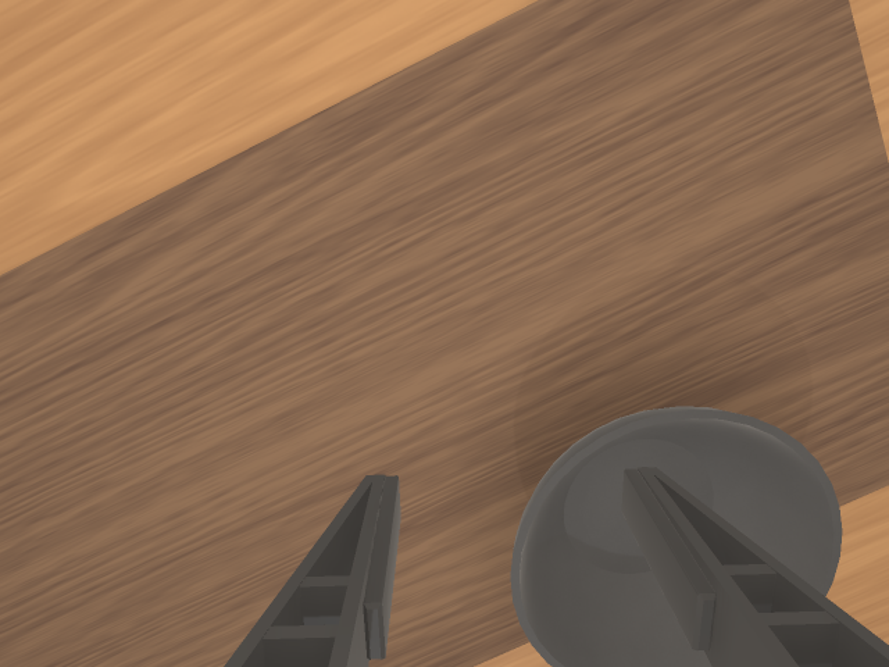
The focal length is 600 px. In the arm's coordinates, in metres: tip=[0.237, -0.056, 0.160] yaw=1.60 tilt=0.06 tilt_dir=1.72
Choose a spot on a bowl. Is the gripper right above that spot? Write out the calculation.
Bowl: at (599, 562)
Going straight down, the gripper lands at: (453, 313)
Error right in the picture ≈ 0.057 m
Error up in the picture ≈ -0.106 m
Picture right, in the arm's axes = (cos(yaw), sin(yaw)) = (cos(1.60), sin(1.60)) = (-0.029, 1.000)
Picture up, in the arm's axes = (-sin(yaw), cos(yaw)) = (-1.000, -0.029)
Move = error right × picture right + error up × picture up = 0.057 × (-0.029, 1.000) + (-0.106) × (-1.000, -0.029) = (0.104, 0.060) m
Target = tip + move = (0.237, -0.056) + (0.104, 0.060) = (0.341, 0.004) m
Distance to move = √(0.104² + 0.060²) = 0.120 m
Lined up (within 0.02 m)? 0.120 ≥ 0.02, so no
